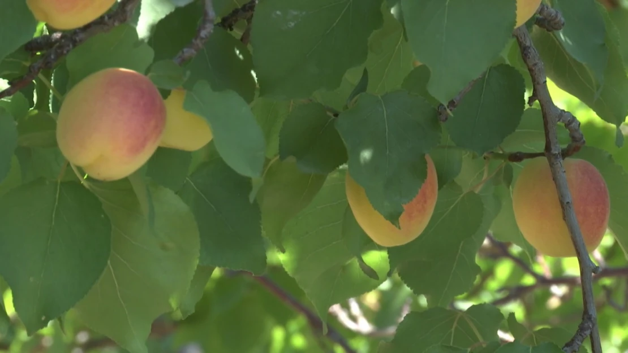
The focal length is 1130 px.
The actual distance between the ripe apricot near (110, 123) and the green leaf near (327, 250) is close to 7 inches.
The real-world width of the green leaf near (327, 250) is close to 2 inches.
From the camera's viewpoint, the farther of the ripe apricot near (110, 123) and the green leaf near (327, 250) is the green leaf.
